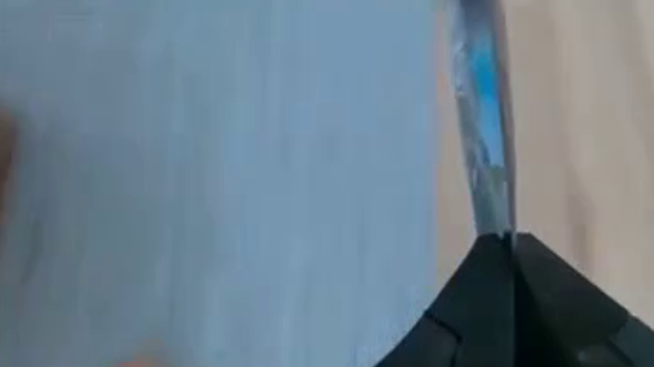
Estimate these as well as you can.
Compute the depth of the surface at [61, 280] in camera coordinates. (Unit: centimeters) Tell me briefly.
The camera is 23.2 centimeters from the surface at [61, 280].
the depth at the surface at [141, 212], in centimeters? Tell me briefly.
It's 23.3 centimeters away.
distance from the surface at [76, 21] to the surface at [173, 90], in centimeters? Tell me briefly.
About 5.0 centimeters, straight-line.
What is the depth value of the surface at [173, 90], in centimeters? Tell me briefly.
24.1 centimeters.
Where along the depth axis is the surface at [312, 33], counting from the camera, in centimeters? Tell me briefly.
23.7 centimeters or so.
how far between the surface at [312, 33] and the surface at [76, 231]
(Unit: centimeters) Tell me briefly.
My estimate is 10.9 centimeters.
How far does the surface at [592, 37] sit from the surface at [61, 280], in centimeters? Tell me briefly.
I get 20.7 centimeters.
